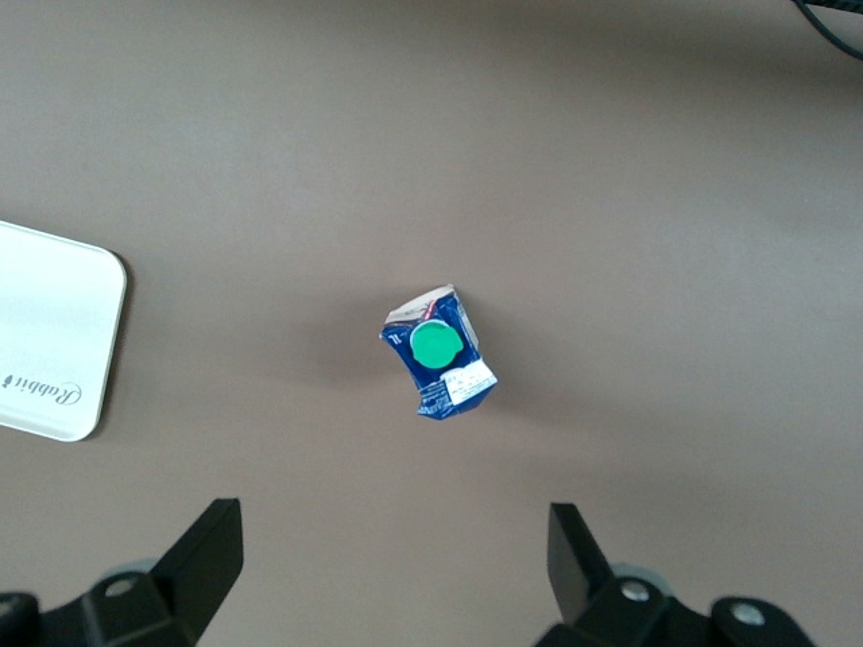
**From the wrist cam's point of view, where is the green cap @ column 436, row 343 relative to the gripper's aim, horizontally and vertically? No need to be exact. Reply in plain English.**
0.01 m to the right and 0.02 m up to line up with the green cap @ column 436, row 343.

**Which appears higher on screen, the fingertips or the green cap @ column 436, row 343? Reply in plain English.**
In the picture, the green cap @ column 436, row 343 appears higher than the fingertips.

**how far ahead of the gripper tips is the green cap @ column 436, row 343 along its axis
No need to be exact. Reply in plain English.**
0.21 m more.

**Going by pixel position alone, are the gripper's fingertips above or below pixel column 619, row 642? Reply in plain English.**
In the camera image, the gripper's fingertips are above pixel column 619, row 642.

